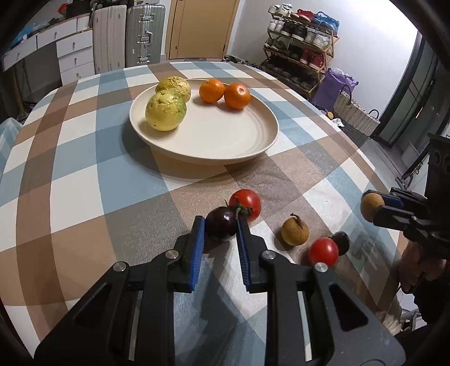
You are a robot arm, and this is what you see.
[INFO] width of the red tomato @ (x=247, y=200) (millimeters): 27
[INFO] the red tomato @ (x=247, y=200)–the dark purple fruit @ (x=221, y=220) distance (millimeters): 28
